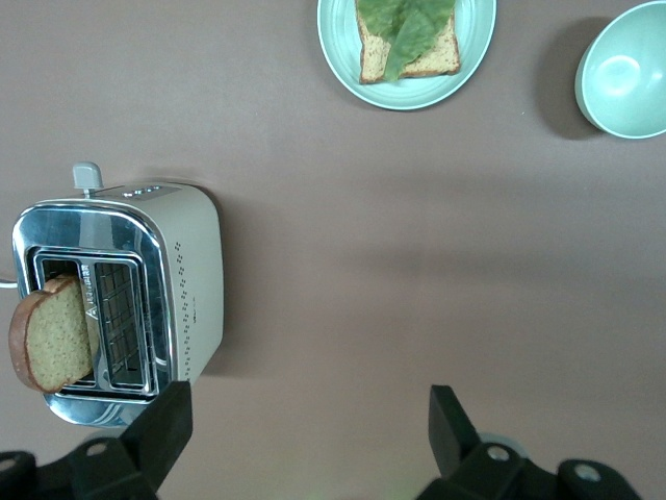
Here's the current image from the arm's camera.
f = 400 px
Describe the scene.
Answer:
A white and chrome toaster with bread in one slot sits on a plain grayish surface. At the top, a light turquoise plate holds bread topped with green leaves, and a matching bowl is at the upper right. Two black gripper fingers reach in from the bottom edge.
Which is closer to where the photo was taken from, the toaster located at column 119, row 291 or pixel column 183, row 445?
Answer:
Pixel column 183, row 445
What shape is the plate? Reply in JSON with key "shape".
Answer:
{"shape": "round"}
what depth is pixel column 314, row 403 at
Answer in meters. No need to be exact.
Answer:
0.62 m
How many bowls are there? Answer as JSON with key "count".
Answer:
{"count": 1}
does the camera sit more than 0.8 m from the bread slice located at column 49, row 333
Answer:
No
